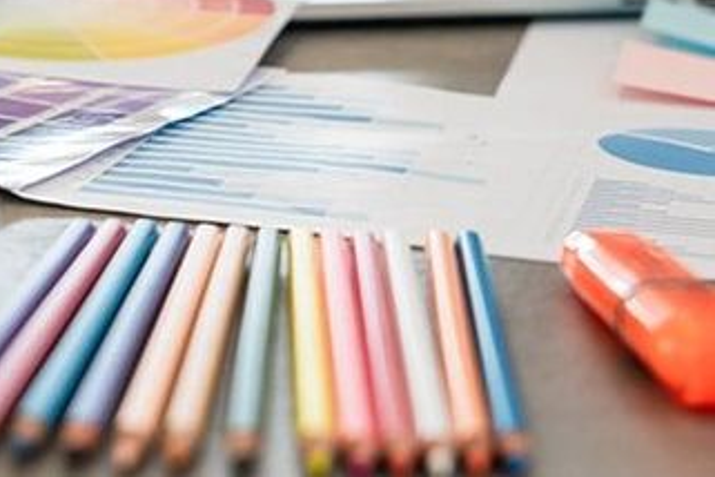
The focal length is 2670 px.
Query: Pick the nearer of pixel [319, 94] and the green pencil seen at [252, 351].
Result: green pencil seen at [252, 351]
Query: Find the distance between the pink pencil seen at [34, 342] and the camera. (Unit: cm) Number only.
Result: 90.2
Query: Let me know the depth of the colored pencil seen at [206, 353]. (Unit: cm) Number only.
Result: 91.0
